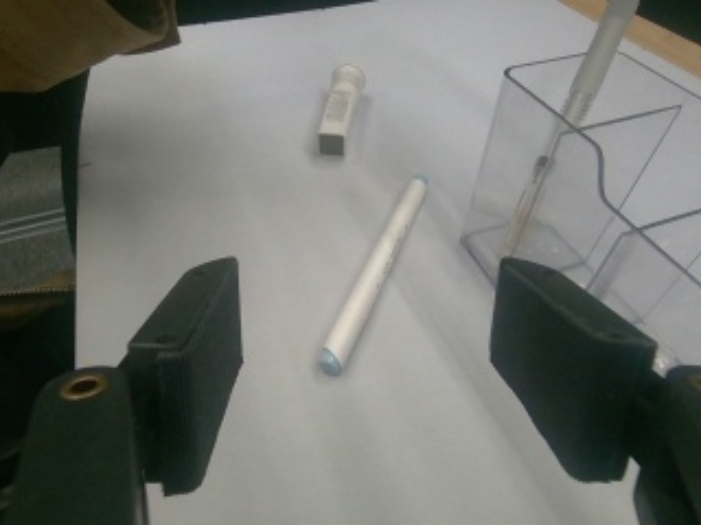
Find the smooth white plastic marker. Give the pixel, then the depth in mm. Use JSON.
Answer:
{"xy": [371, 274], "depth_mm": 247}

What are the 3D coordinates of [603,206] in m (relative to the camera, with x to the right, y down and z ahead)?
(0.090, -0.020, 0.176)

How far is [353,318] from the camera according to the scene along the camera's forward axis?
0.229m

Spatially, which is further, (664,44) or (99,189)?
(664,44)

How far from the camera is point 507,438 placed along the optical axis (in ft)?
0.670

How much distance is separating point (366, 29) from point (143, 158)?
27.5 cm

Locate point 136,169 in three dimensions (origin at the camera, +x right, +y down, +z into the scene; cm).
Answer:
(-14.6, -6.3, 31.4)

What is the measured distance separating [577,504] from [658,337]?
7.2 centimetres

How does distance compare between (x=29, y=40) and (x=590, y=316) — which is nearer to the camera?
(x=590, y=316)

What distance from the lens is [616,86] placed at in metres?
0.220

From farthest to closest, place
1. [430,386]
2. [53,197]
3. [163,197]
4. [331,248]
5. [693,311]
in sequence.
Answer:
[53,197] > [163,197] > [331,248] > [430,386] > [693,311]

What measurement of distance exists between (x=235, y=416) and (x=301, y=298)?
70 millimetres

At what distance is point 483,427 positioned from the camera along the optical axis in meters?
0.207

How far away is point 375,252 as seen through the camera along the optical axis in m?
0.258

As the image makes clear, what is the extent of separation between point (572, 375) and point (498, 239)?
0.178 metres

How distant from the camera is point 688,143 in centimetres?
20.2

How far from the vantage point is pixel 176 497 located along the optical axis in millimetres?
181

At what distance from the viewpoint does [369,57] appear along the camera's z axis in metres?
0.434
